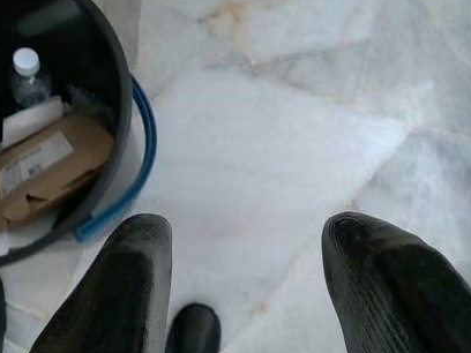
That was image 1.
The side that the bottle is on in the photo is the left.
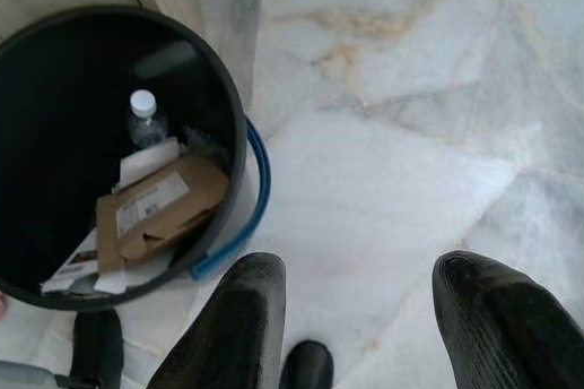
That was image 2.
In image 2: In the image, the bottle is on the left.
